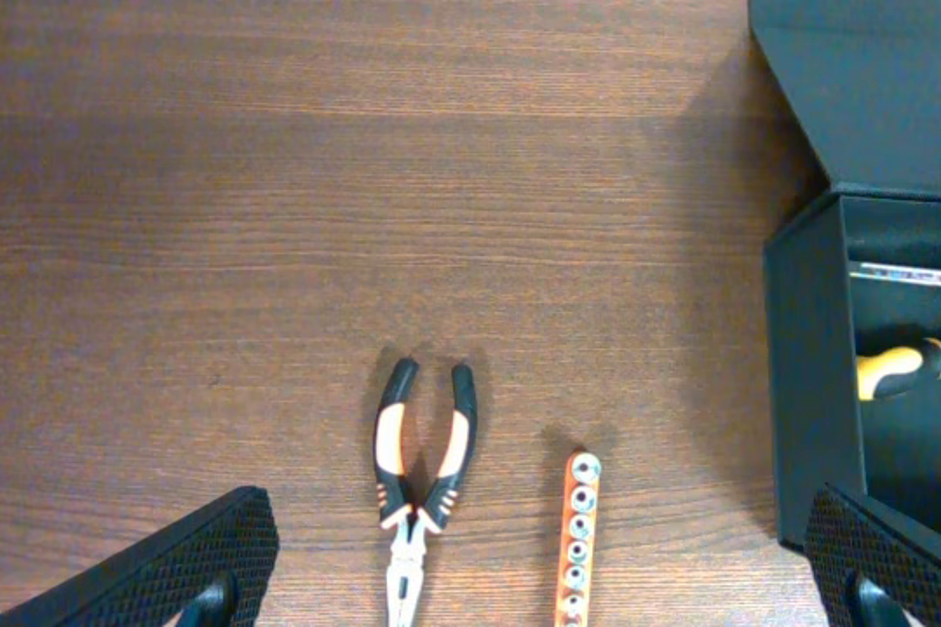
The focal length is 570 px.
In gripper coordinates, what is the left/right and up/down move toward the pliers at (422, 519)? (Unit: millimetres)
65 mm left, then 159 mm down

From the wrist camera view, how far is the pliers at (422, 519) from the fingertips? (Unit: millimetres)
229 mm

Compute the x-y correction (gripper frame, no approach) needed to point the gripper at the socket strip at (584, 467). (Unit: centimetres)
2.2 cm right, then 13.9 cm down

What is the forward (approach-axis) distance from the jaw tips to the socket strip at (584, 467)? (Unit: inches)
6.7 in

